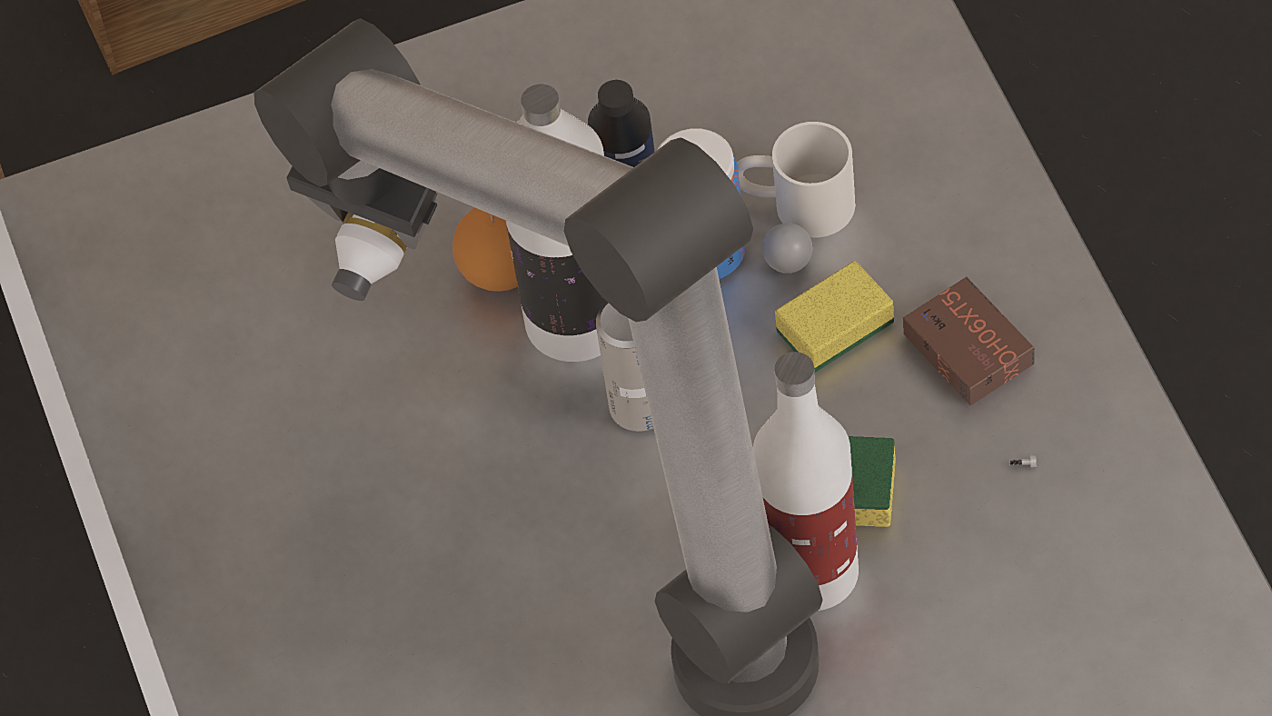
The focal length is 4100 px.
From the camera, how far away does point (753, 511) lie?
3.09 metres

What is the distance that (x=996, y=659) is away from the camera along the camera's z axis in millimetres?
3287

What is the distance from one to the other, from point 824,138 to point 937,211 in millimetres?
117

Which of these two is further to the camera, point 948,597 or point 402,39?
point 402,39

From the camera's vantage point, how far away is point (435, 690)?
3312 mm

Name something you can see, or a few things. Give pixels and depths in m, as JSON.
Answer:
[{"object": "box", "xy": [968, 341], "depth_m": 3.425}, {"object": "bottle", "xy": [809, 480], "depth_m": 3.165}]

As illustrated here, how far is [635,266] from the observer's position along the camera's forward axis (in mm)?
2797

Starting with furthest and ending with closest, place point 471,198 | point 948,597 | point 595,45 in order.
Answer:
point 595,45
point 948,597
point 471,198

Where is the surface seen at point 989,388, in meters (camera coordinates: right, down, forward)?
(0.295, 0.025, 3.420)

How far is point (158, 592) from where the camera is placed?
3.38 meters

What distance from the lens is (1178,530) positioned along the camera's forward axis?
333.9 cm

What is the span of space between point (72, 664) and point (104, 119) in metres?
0.68

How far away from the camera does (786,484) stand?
3.17 metres

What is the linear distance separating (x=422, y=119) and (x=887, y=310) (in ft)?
1.95

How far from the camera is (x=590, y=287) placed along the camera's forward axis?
3.40 meters

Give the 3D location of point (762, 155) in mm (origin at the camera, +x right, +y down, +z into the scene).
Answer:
(108, -172, 3499)

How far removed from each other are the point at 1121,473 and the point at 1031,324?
0.542ft

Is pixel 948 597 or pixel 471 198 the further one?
pixel 948 597
